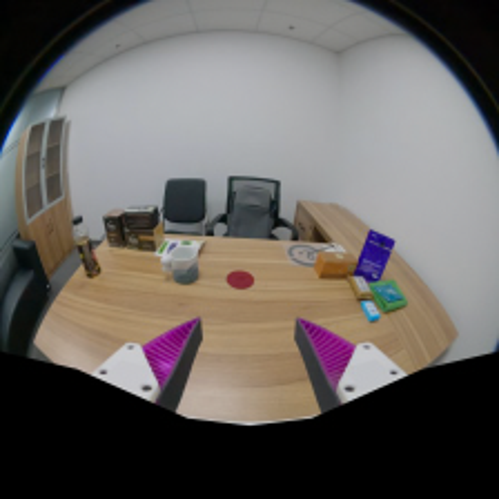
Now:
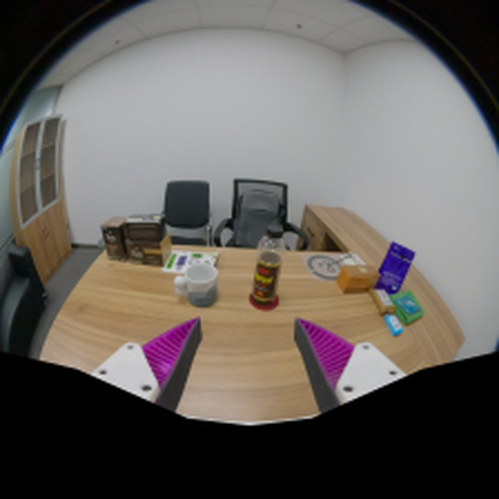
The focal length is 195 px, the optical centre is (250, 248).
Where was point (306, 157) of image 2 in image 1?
[299, 155]
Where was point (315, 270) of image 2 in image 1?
[294, 257]
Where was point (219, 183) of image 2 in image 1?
[216, 182]
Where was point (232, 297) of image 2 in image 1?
[214, 277]
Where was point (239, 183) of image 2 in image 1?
[233, 180]
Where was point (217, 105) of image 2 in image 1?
[213, 107]
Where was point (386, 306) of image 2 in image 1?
[363, 292]
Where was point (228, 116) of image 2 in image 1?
[224, 117]
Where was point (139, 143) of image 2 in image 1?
[140, 143]
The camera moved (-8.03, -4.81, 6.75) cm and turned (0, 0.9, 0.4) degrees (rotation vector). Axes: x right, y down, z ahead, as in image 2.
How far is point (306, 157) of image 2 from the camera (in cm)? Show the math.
Same point in image 1: (299, 155)
Lens distortion: too large to triangulate
Depth ≈ 167.5 cm
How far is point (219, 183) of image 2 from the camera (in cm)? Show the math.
Same point in image 1: (216, 182)
Lens distortion: small
Corrected for the turn = (216, 182) rotated by (0, -0.9, -0.4) degrees = (212, 182)
Disparity in x = 212 − 219 = -7 px, too small to triangulate
Depth ≈ 174.5 cm
